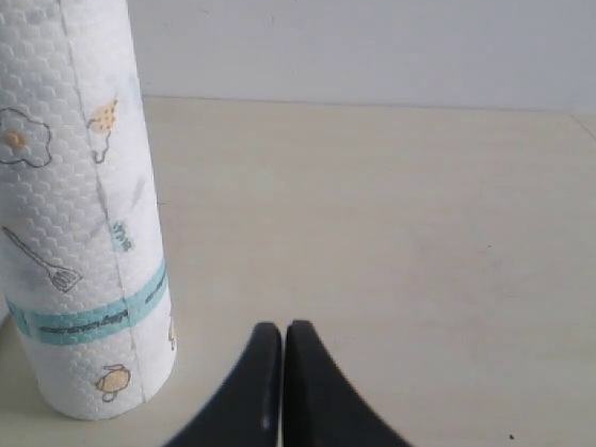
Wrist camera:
### how far to the roll at (67, 197) from the fingertips
(in millimetres) No need to be exact.
about 141 millimeters

